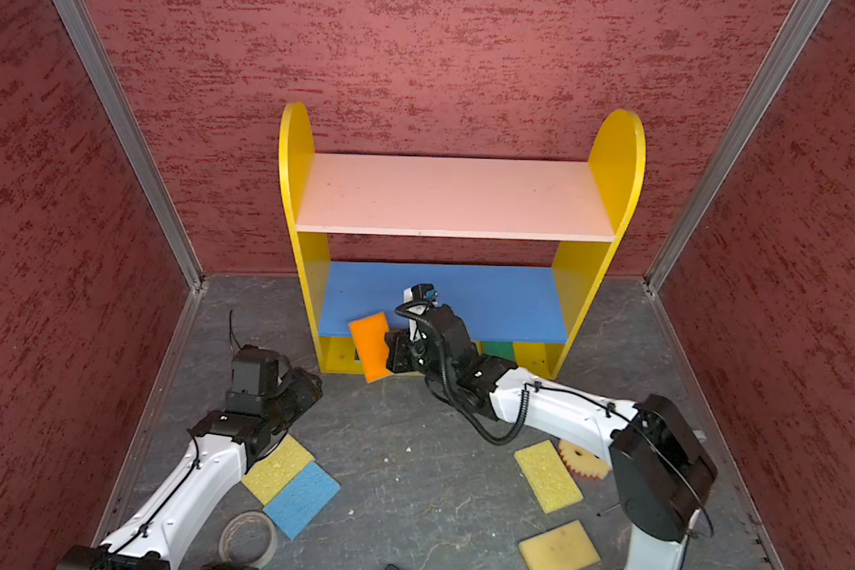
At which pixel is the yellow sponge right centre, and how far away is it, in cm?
(542, 468), 90.3 cm
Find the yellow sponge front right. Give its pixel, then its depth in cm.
(551, 555), 80.6 cm
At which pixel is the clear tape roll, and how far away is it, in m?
(249, 539), 0.829 m
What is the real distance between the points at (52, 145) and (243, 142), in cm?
32.6
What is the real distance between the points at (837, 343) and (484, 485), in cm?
61.0
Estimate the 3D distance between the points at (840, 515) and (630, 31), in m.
0.85
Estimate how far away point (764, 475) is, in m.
0.90
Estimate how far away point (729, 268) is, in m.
1.01
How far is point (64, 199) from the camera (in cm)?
79.8
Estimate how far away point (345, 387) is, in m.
1.03
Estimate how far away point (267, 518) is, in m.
0.84
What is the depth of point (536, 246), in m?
1.21
